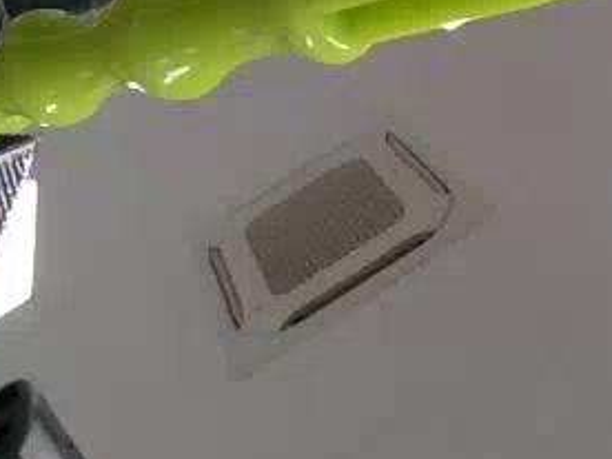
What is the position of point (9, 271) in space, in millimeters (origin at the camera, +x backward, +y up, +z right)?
(-4022, -183, -1342)

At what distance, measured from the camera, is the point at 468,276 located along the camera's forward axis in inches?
102.25

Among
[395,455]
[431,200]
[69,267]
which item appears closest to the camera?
[395,455]

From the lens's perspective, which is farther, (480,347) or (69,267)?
(69,267)

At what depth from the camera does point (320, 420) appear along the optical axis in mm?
2482

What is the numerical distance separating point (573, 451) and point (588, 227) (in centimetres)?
72.0

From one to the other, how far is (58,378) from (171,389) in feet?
1.90

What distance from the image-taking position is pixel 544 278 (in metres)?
2.45

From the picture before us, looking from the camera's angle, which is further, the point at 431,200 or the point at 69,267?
the point at 69,267

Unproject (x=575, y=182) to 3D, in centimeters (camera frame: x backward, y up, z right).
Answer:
(-266.7, 14.6, 82.9)

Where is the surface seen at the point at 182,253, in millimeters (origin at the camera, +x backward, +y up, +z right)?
(-3437, -88, -477)

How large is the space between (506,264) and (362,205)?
69.1 cm

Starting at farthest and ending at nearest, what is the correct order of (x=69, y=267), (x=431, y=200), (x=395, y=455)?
(x=69, y=267), (x=431, y=200), (x=395, y=455)

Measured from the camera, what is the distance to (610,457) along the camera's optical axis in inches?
77.85

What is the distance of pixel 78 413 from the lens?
302.4cm

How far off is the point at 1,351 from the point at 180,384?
1.06 metres

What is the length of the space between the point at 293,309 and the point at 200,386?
1.242ft

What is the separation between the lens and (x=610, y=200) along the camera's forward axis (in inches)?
99.97

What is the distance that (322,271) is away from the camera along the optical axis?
2941 millimetres

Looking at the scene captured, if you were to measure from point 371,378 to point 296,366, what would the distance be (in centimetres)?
28.3

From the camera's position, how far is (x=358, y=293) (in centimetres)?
278.8

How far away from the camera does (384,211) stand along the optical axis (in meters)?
3.02
